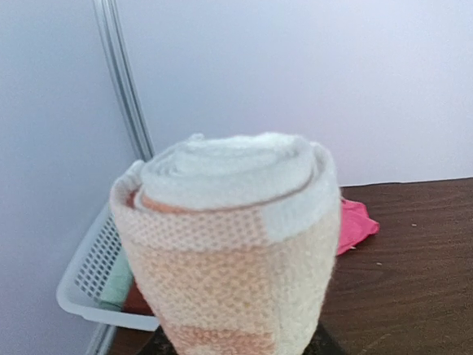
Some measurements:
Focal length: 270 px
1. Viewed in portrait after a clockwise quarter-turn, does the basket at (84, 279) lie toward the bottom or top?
top
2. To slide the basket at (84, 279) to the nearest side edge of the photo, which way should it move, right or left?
left
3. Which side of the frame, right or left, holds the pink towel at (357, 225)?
right
